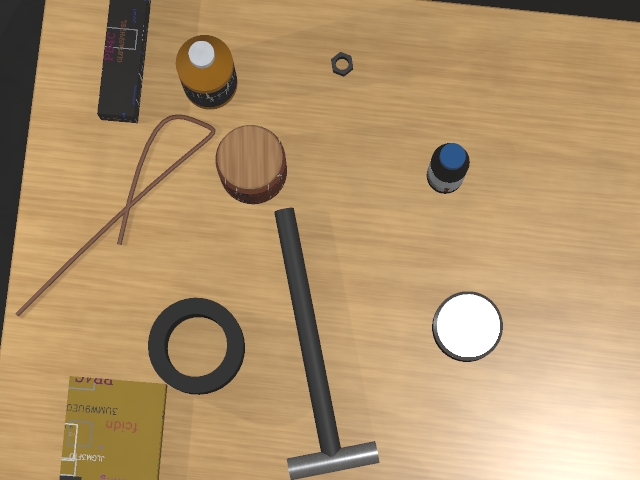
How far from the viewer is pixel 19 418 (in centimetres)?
219.1

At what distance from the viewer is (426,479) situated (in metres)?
2.180

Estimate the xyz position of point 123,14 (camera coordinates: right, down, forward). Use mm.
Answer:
(-244, -280, 2215)

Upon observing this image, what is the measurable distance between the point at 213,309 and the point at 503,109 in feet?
1.457

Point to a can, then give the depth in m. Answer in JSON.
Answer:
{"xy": [467, 326], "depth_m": 2.169}

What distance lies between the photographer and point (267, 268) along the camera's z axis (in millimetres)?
2214

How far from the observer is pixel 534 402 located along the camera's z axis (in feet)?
7.189

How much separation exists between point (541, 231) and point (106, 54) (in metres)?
0.584

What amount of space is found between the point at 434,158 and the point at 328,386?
0.309 meters

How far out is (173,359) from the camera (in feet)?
7.217

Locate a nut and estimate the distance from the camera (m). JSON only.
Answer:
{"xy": [347, 59], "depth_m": 2.236}

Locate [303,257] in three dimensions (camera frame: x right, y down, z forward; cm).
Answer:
(-2.0, 2.2, 220.1)

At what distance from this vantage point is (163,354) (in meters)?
2.153

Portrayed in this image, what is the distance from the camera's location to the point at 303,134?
2236 millimetres

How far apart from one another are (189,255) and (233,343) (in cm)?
13.6

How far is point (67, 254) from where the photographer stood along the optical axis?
2.217 m
